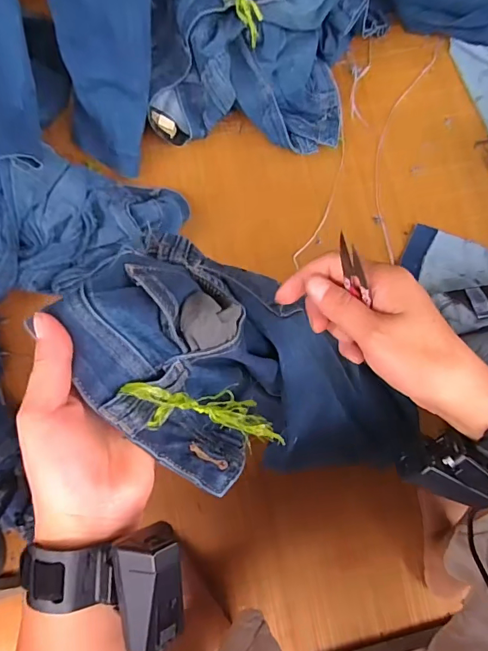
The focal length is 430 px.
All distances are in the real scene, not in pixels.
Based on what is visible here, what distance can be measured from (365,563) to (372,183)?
774 mm

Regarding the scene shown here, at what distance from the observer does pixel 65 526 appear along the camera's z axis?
0.811 feet

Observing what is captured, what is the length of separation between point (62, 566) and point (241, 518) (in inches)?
23.42

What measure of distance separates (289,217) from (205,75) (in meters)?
0.301

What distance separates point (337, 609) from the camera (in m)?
0.705

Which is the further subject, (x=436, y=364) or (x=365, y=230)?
(x=365, y=230)

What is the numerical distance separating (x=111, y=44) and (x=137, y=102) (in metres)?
0.088

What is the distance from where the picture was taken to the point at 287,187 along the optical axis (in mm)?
968

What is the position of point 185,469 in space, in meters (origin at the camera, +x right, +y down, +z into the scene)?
(-0.037, 0.097, 0.282)

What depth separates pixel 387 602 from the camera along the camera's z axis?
2.273 ft

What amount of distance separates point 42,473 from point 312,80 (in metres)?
0.974

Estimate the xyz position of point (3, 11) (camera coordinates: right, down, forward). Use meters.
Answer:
(-0.398, -0.522, 0.933)

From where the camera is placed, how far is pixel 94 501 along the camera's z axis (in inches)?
9.86

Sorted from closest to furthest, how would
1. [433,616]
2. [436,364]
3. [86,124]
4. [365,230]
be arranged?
[436,364] → [433,616] → [365,230] → [86,124]

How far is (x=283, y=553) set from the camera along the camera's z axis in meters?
0.746

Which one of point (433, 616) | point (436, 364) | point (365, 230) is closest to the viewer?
point (436, 364)

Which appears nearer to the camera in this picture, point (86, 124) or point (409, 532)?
point (409, 532)

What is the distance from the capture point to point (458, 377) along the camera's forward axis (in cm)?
23.5

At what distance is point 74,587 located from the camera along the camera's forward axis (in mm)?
237

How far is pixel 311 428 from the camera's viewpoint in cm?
45.8

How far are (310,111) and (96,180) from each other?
18.13 inches

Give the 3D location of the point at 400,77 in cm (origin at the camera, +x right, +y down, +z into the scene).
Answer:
(36.0, -53.6, 103.3)

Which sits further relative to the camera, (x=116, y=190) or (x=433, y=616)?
(x=116, y=190)
